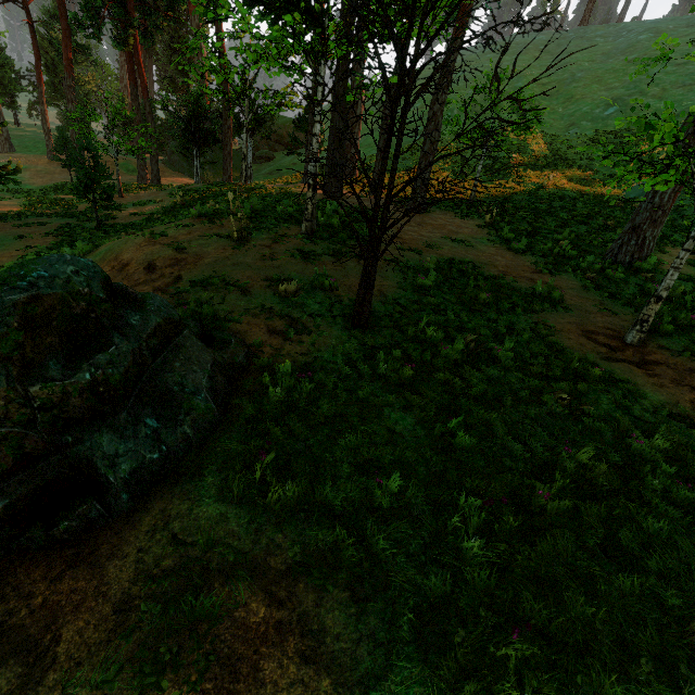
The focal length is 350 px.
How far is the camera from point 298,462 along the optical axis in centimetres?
357

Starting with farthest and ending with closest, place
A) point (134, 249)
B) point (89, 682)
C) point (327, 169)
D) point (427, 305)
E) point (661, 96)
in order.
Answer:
point (661, 96), point (327, 169), point (134, 249), point (427, 305), point (89, 682)

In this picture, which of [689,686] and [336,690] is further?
[689,686]

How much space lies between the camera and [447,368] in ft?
17.0

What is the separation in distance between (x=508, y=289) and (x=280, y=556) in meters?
7.71

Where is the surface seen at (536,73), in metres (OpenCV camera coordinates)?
(23.36, -33.81, 42.84)

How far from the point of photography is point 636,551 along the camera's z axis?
317cm

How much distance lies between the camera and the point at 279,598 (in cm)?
262

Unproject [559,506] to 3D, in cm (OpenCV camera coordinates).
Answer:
(203, 152, 333)

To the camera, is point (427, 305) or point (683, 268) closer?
point (427, 305)

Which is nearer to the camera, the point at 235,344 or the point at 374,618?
the point at 374,618

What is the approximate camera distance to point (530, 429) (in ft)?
13.9

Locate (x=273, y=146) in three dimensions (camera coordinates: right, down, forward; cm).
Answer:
(-1039, -2813, 4853)

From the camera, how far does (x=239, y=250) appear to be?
859 centimetres

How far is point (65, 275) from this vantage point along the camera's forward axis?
319cm

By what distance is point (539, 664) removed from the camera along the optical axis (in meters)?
2.32

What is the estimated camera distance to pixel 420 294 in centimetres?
743

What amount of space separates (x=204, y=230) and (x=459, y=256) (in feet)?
24.9

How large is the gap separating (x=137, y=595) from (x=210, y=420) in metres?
1.64

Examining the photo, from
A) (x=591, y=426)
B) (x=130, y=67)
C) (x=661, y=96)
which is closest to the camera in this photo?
(x=591, y=426)

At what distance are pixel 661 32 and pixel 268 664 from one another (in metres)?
71.7

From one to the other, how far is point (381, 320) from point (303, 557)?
4209 millimetres

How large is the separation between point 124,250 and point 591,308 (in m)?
11.7
